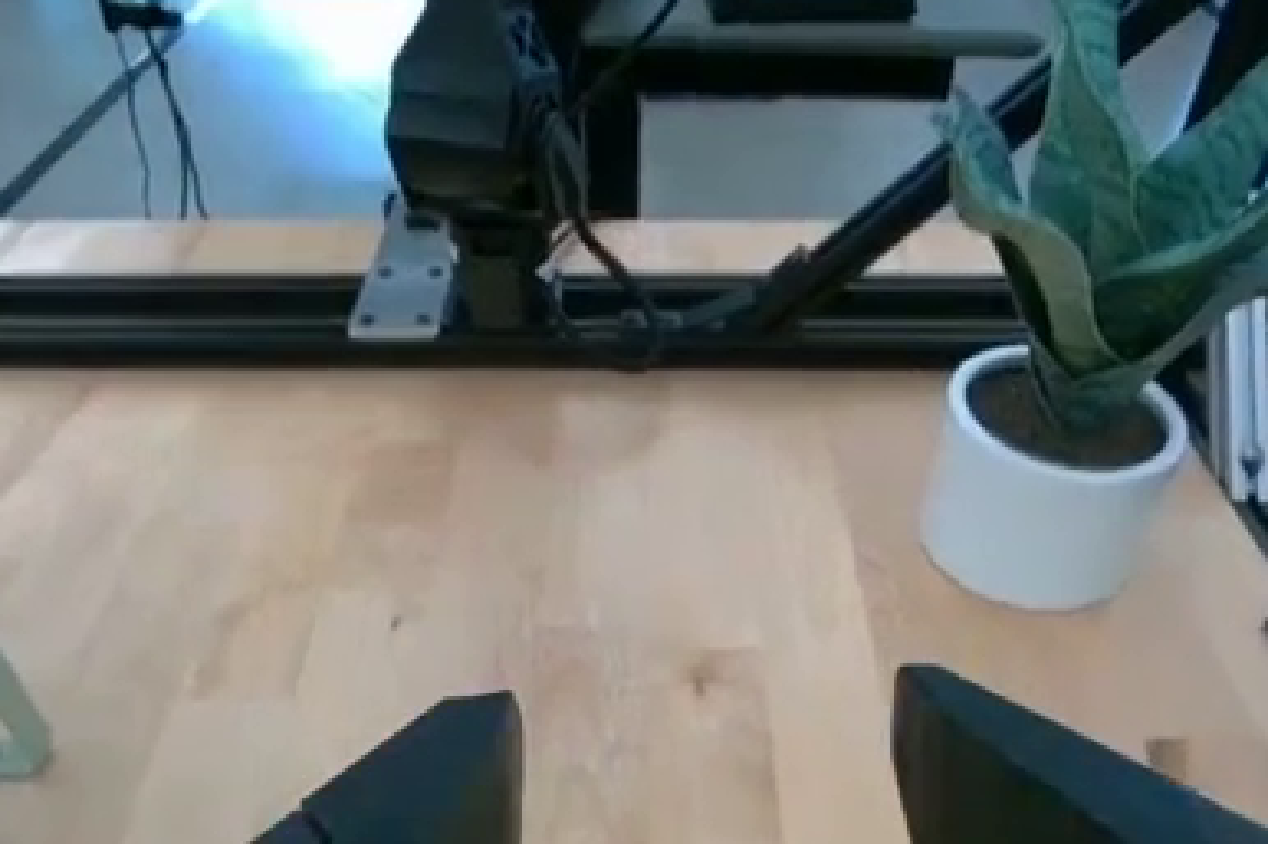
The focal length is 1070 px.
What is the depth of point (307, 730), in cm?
40.8
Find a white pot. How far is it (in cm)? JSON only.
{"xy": [1033, 523], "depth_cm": 42.9}
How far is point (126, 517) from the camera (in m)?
0.50
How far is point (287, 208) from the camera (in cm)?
256.0
